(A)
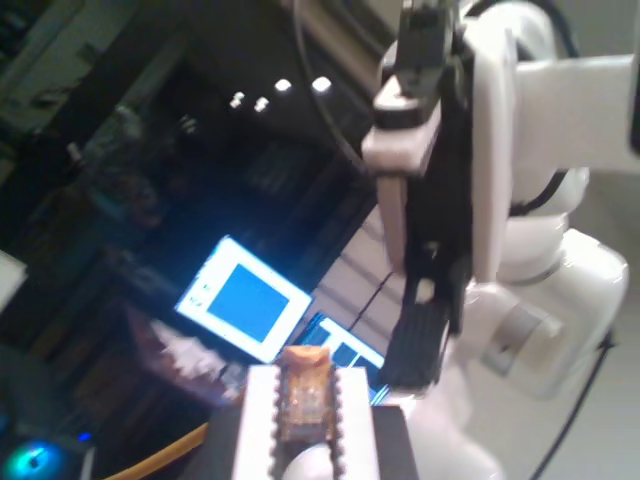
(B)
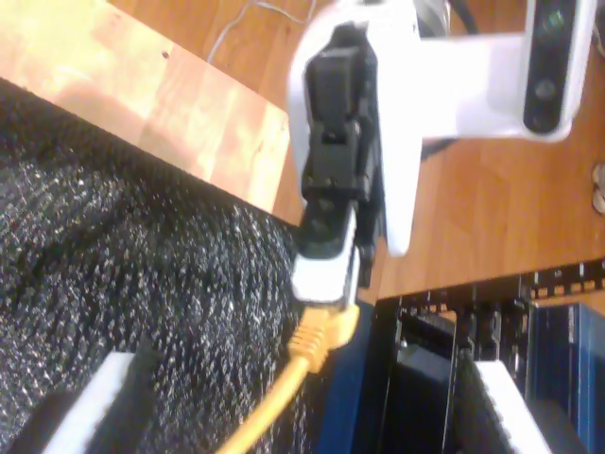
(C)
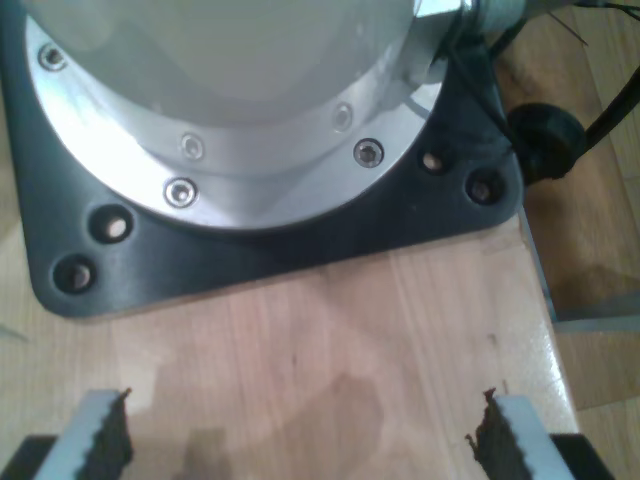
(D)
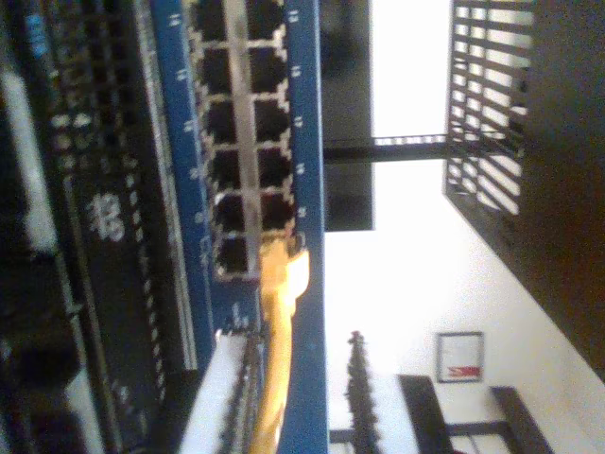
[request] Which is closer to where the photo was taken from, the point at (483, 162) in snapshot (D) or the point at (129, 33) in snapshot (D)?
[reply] The point at (129, 33) in snapshot (D) is nearer.
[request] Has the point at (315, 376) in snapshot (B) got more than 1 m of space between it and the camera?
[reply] No.
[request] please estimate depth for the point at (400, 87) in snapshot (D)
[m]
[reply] 2.160 m from the camera.
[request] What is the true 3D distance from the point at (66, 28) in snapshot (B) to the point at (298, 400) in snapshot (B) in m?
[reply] About 0.450 m apart.
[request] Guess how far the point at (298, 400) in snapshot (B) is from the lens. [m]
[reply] Estimated at 0.568 m.
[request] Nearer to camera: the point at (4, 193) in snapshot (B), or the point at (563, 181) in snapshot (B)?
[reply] The point at (4, 193) in snapshot (B) is the nearer one.
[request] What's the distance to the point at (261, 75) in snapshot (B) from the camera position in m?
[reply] 1.830 m or so.
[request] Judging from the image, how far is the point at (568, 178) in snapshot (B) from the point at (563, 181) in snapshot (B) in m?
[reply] ~0.052 m
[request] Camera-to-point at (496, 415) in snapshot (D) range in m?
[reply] That's 3.293 m.
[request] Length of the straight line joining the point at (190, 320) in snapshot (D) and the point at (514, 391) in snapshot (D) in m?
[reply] roughly 3.528 m
